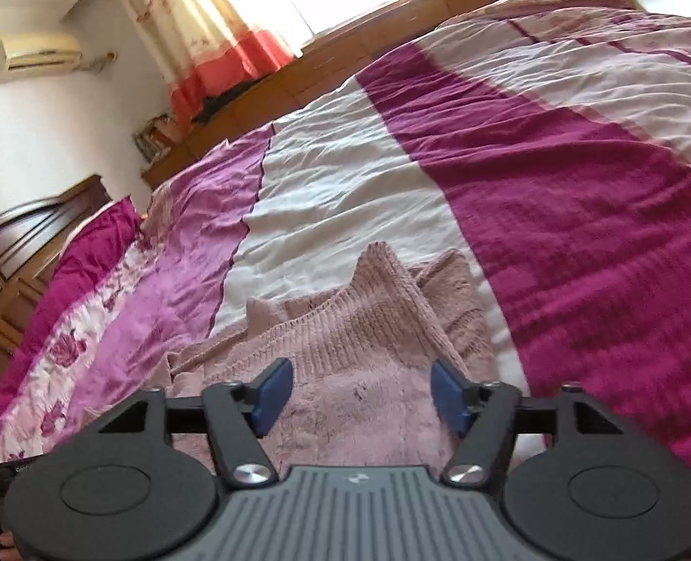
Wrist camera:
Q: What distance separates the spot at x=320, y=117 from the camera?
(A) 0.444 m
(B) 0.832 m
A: B
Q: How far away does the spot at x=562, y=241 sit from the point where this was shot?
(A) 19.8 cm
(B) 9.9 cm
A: A
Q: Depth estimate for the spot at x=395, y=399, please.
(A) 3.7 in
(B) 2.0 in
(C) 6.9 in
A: C
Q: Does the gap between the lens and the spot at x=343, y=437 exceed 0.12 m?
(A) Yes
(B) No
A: A
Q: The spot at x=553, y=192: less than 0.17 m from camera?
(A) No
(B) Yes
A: A
